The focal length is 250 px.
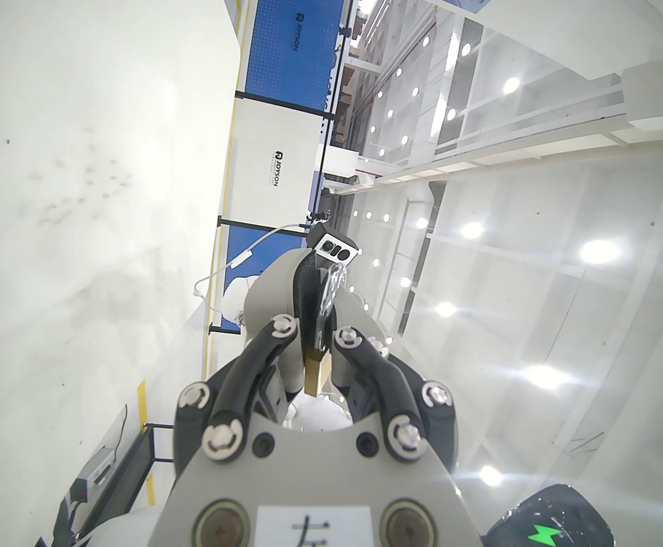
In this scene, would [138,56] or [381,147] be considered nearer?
[138,56]

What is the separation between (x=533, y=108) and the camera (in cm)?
326.9

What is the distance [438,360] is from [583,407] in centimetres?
215.5

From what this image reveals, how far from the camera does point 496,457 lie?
11.893 feet

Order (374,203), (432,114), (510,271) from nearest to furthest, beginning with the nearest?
(510,271)
(432,114)
(374,203)

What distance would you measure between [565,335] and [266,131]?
472.0cm

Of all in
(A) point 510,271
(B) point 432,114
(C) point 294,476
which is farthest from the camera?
(B) point 432,114

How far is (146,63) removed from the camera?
0.217m

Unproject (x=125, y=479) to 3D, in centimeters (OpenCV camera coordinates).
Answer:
(-126.4, 132.0, 144.8)

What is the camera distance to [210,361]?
361.0 centimetres

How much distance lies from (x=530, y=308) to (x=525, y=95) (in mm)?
3123

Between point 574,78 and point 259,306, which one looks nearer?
point 259,306

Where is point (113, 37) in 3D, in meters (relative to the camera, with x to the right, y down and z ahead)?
(-0.162, -0.183, 0.169)

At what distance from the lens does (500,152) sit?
363.4 centimetres

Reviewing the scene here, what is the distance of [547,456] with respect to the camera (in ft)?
10.283

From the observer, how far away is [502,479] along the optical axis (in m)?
3.537

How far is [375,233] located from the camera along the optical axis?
21.959 feet

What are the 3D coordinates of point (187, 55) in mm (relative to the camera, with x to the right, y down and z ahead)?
(-170, -274, 291)

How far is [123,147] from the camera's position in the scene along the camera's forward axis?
0.715ft

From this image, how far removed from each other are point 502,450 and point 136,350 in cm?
520.4

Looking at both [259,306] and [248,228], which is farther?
[248,228]

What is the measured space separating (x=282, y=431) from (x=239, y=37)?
11.516 feet
